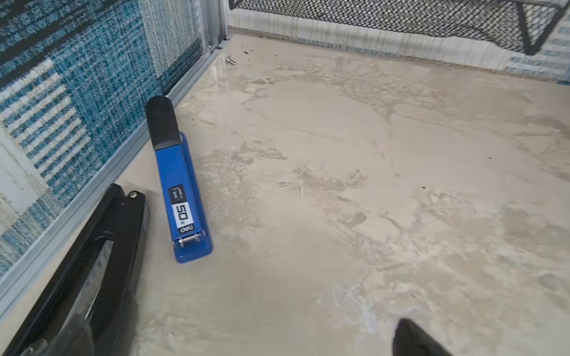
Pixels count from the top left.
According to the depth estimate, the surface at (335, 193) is 304 millimeters from the camera.
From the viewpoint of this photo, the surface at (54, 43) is 259 millimeters away.
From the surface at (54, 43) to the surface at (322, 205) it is 295 millimeters.
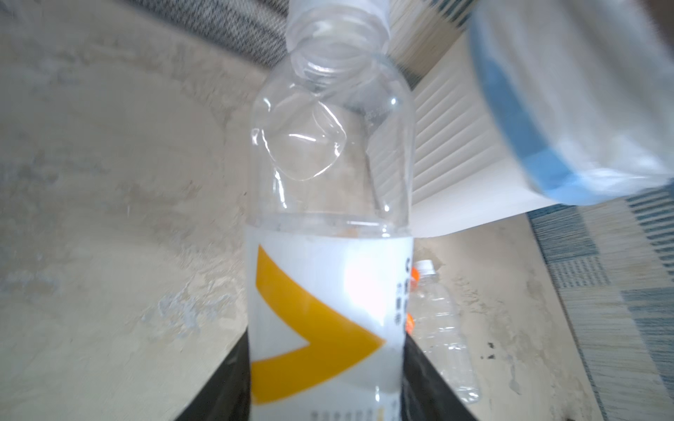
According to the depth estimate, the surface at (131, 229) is 229 millimeters from the camera.
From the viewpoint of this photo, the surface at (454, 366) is 291 millimeters away.
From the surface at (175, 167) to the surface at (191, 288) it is 128 millimeters.
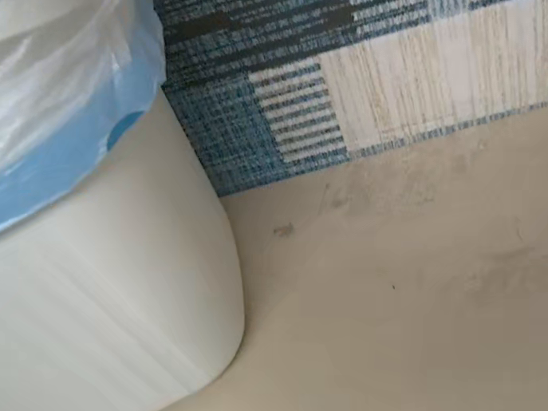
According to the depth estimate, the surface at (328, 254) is 476 millimeters from the camera.
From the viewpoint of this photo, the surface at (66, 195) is 286 millimeters away.
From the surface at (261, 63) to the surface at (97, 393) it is 291 millimeters.
